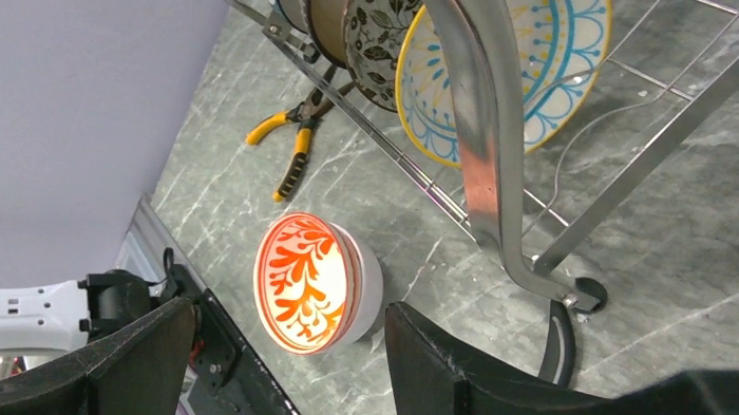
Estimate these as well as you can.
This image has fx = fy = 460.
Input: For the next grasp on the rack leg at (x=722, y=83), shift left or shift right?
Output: right
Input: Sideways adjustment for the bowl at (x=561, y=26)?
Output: 15.4 cm right
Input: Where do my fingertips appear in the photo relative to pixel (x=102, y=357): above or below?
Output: above
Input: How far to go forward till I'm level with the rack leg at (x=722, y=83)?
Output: 10.9 cm
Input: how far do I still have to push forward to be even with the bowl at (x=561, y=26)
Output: 19.0 cm
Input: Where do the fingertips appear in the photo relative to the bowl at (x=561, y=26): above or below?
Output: below
